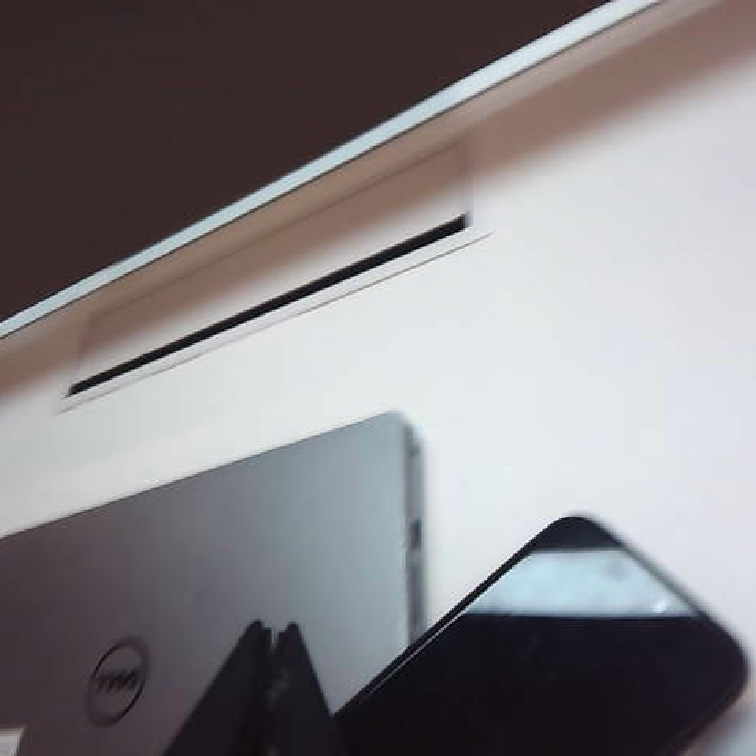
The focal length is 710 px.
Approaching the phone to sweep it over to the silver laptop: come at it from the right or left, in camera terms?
right
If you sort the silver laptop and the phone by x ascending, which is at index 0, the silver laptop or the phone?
the silver laptop
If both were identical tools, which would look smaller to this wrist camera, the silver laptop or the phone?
the silver laptop
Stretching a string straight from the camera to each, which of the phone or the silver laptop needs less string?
the phone
